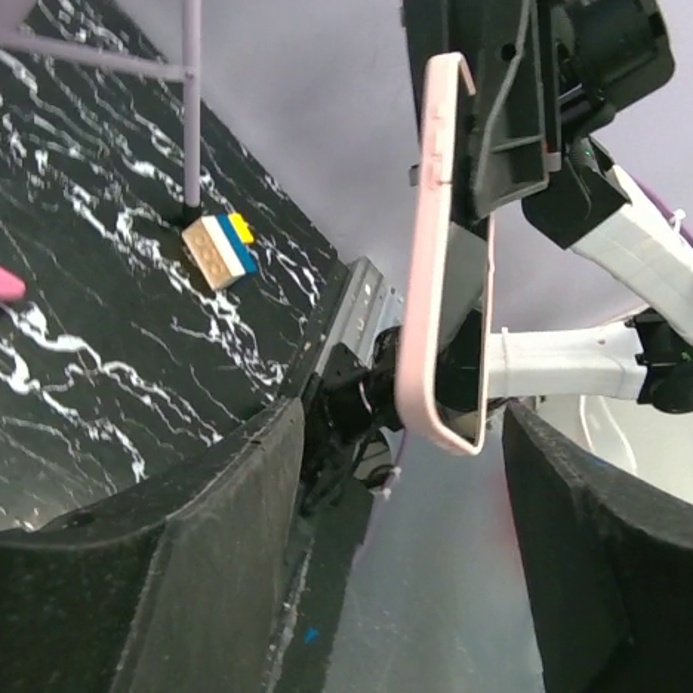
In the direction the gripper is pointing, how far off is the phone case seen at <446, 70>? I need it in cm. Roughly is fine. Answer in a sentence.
The fingertips would draw even with the phone case seen at <446, 70> after a forward move of 14 cm.
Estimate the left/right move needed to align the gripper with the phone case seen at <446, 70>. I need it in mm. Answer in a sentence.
The left-right offset of the phone case seen at <446, 70> with respect to the end effector is 16 mm right.
